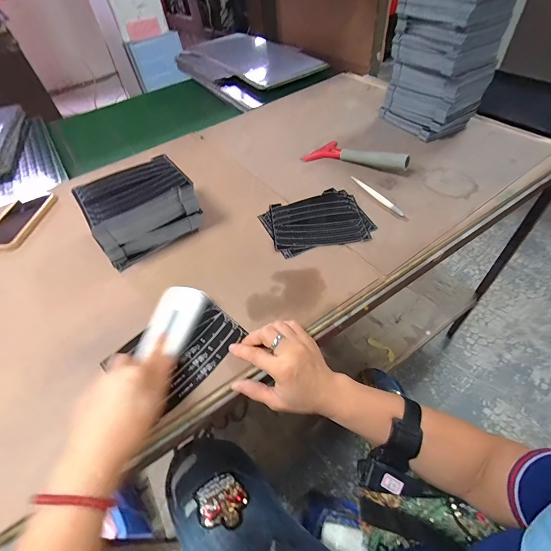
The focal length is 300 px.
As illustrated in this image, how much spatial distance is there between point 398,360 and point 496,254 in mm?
809

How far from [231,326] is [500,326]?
115.4 centimetres

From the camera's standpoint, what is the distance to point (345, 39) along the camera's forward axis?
986 millimetres

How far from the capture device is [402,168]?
0.580 meters

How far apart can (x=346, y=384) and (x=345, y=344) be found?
0.554m

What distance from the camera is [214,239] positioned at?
1.740 ft

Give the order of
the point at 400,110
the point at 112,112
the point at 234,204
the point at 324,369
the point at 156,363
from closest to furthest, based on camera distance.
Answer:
1. the point at 156,363
2. the point at 324,369
3. the point at 234,204
4. the point at 400,110
5. the point at 112,112

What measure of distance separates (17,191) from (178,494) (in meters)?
0.771

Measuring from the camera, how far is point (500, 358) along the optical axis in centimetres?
107.7

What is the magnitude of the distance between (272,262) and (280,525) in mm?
401

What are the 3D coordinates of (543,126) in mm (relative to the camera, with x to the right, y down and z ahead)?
(1047, -585, 1191)

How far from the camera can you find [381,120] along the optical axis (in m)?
0.732

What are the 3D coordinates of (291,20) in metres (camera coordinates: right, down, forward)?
(0.062, -0.980, 1.170)

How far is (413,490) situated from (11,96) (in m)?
2.202

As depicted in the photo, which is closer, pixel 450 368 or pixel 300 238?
pixel 300 238

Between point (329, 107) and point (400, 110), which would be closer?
point (400, 110)

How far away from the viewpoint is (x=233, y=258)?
0.497 m

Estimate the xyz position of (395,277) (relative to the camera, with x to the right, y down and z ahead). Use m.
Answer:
(0.180, 0.003, 0.455)

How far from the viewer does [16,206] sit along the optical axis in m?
0.620

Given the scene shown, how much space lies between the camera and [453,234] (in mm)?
487

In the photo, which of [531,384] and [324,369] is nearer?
[324,369]

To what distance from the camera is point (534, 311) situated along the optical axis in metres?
1.145

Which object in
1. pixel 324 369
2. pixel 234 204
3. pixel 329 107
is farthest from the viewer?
pixel 329 107
